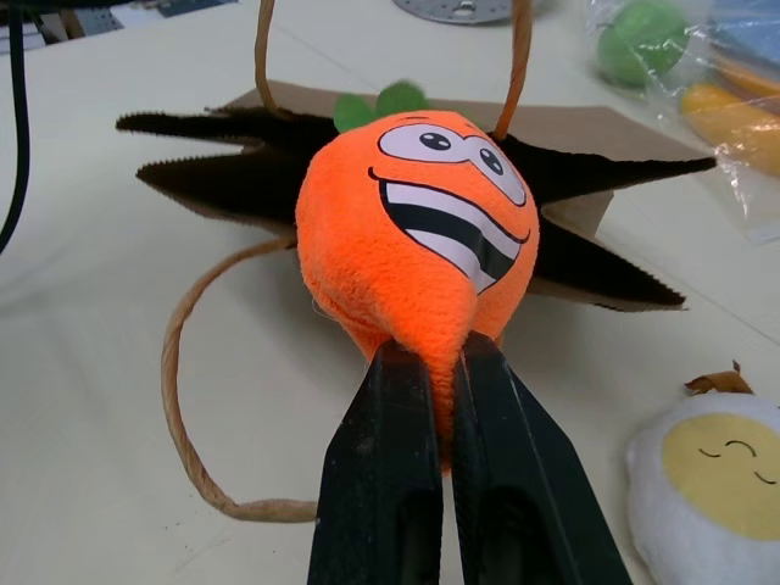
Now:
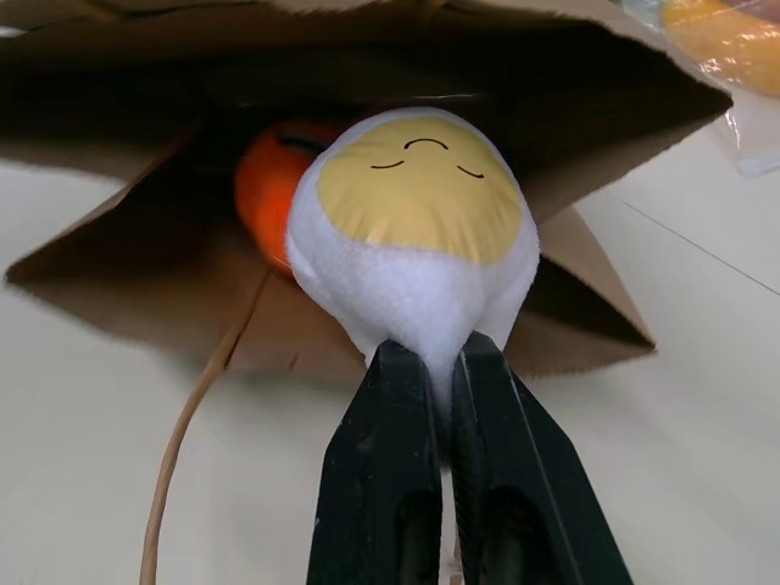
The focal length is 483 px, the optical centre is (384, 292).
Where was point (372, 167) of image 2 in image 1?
moved
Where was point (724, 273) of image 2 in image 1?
[729, 324]
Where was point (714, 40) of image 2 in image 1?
[725, 128]
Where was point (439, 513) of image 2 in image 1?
on the gripper
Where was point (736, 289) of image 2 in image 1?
[739, 337]
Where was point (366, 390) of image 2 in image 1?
on the gripper
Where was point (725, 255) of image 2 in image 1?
[731, 309]
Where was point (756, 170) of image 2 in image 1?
[760, 239]
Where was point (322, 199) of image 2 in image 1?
moved
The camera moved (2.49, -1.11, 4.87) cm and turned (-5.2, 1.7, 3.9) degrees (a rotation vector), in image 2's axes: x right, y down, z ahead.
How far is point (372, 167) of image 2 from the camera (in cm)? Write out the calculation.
Match in image 1: it moved, so can't triangulate
Estimated depth ~ 10.7 cm
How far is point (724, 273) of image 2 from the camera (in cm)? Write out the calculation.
Match in image 1: (729, 324)
Lens distortion: small
With the camera's turn undone = (729, 324) rotated by (5.2, -1.7, -3.9) degrees = (708, 257)
Parallax in x = 708 - 724 = -16 px
Pixels from centre = 708 - 384 = 324 px
Depth = (focal length * move right - pixels from centre * move ahead) / parallax = (483 * 2.49 - 324 * 4.87) / (-16) = (1202.67 - 1577.88) / (-16) = -375.21 / (-16) = 23.5 cm
